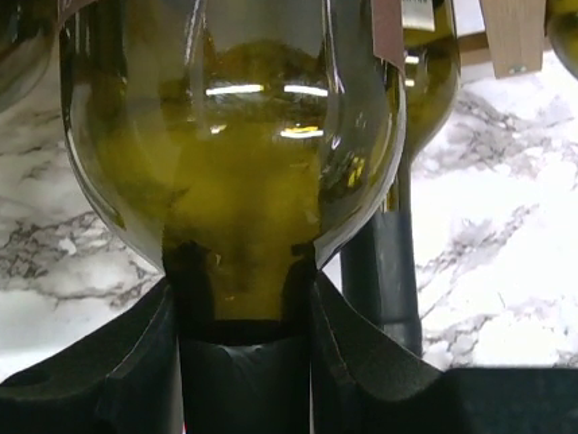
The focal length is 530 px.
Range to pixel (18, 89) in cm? roughly 16.6 cm
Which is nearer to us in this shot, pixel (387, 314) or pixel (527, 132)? pixel (387, 314)
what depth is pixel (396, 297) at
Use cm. roughly 19.3 cm
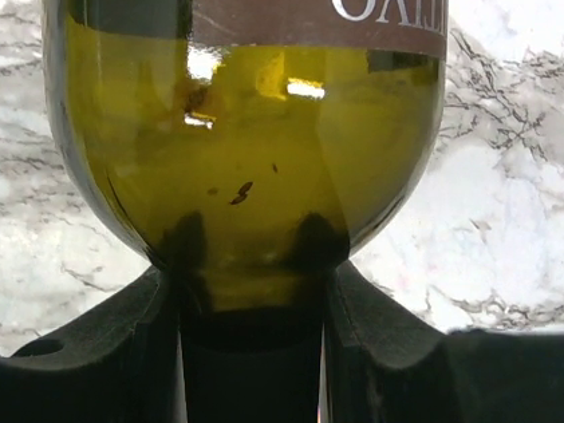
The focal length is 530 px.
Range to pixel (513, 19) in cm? roughly 28.9 cm
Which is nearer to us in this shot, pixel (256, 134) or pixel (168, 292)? pixel (256, 134)
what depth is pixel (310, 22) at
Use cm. roughly 6.6 cm
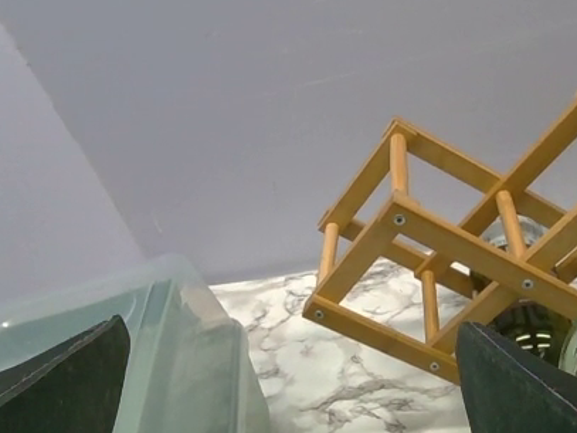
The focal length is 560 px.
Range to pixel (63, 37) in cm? roughly 62.5 cm
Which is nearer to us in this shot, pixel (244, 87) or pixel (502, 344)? pixel (502, 344)
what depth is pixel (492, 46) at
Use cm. roughly 55.2 cm
